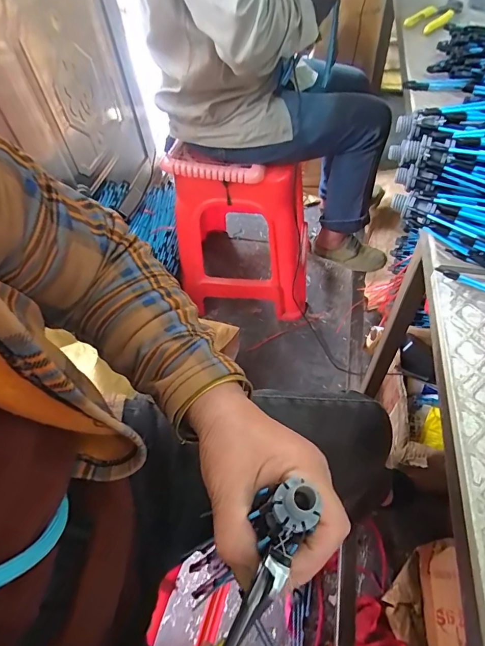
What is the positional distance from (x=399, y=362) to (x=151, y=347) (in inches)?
28.56

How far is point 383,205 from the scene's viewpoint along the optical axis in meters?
1.295

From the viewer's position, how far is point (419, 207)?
315 millimetres

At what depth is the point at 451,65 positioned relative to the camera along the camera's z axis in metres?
0.509

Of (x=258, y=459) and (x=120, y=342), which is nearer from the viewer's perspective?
(x=258, y=459)

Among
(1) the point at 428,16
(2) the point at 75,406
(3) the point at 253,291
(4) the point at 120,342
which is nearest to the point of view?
(2) the point at 75,406

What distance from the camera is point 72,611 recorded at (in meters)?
0.252

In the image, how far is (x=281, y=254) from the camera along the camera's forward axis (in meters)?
1.092

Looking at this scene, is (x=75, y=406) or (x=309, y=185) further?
(x=309, y=185)

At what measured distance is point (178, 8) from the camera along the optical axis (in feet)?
2.207

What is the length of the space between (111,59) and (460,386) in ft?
4.825

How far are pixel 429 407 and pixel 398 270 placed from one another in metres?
0.403

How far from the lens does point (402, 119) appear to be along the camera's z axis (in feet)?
1.105

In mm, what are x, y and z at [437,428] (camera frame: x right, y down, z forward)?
(430, 232, 797)

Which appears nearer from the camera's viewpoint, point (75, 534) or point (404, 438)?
point (75, 534)

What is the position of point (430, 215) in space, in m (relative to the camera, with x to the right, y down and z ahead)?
(0.158, -0.088, 0.308)

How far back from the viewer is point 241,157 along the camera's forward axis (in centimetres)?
90.4

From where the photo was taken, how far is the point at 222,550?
0.211 m

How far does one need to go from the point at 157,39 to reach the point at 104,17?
67.5 cm

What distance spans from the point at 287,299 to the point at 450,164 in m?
0.913

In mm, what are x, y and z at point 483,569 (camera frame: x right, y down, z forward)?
(127, 130, 187)

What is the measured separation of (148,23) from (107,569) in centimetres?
82.8

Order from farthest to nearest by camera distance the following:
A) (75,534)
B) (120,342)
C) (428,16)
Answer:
(428,16)
(120,342)
(75,534)
